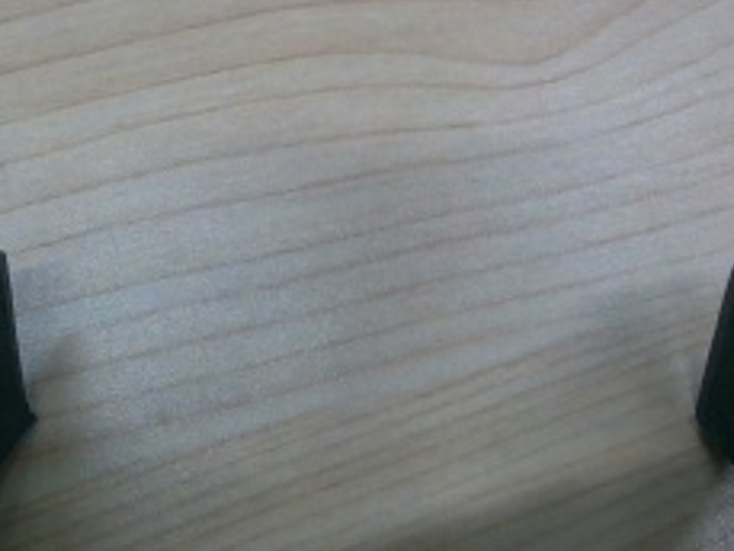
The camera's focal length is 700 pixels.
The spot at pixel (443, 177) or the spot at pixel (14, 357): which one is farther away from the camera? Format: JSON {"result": "spot at pixel (443, 177)"}
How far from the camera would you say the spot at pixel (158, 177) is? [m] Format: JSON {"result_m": 0.109}
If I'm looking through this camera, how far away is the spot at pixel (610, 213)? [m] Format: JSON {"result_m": 0.114}
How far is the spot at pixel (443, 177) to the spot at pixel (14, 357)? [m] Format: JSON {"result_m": 0.069}
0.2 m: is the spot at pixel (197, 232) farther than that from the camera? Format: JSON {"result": false}
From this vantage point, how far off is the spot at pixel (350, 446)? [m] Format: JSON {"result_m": 0.096}
